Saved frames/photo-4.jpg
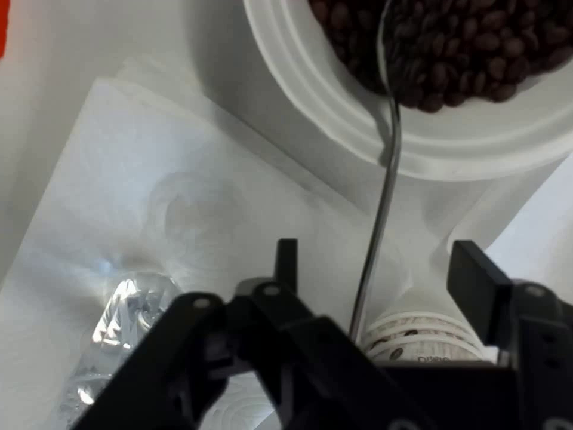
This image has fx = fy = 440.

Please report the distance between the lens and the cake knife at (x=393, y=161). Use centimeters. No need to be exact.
17 cm.
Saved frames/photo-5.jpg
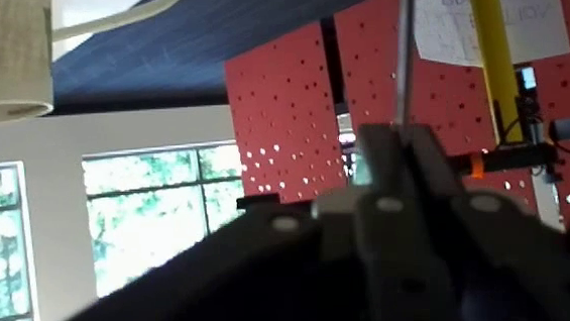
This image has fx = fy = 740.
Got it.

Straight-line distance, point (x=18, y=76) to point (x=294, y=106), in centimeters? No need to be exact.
437 cm.
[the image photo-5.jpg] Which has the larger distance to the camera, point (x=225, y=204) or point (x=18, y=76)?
Point (x=225, y=204).
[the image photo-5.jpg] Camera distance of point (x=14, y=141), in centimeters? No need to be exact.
595 cm.
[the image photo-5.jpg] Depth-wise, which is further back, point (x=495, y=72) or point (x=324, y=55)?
Point (x=324, y=55).
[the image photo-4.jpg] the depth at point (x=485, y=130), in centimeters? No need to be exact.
18 cm.
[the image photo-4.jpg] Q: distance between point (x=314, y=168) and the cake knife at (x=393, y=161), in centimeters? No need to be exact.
7 cm.
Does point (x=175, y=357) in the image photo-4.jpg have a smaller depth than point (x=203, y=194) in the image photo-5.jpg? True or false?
True.
